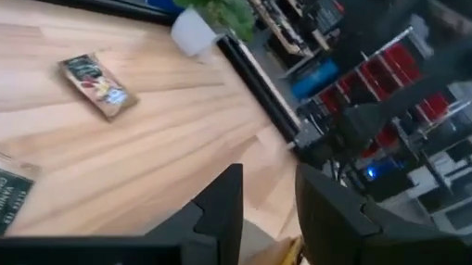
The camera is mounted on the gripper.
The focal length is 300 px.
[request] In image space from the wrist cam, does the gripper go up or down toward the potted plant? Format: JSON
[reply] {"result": "up"}
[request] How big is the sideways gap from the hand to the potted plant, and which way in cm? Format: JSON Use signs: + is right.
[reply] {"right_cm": -5}
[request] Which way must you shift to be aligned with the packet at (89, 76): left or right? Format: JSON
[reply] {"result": "left"}
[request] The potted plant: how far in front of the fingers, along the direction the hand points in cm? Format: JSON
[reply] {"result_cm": 41}
